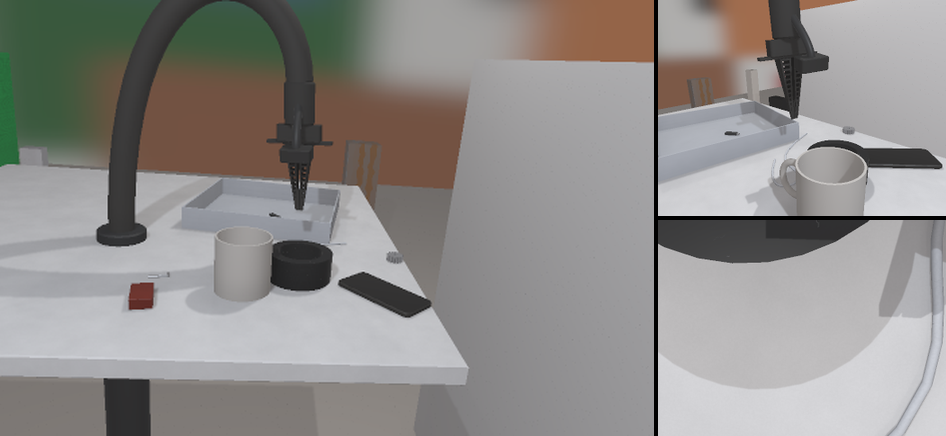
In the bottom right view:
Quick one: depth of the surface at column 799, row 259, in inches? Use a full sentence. The camera sees the surface at column 799, row 259 at a depth of 7.5in.
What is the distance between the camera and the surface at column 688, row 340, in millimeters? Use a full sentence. The surface at column 688, row 340 lies at roughly 200mm from the camera.
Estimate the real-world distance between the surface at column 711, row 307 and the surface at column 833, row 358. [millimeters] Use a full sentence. A straight line from the surface at column 711, row 307 to the surface at column 833, row 358 would be 48mm long.
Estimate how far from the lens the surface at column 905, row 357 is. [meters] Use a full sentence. The camera sees the surface at column 905, row 357 at a depth of 0.195m.
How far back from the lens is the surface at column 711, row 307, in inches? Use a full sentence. From the lens, the surface at column 711, row 307 is about 7.7in away.
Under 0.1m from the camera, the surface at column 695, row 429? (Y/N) N.
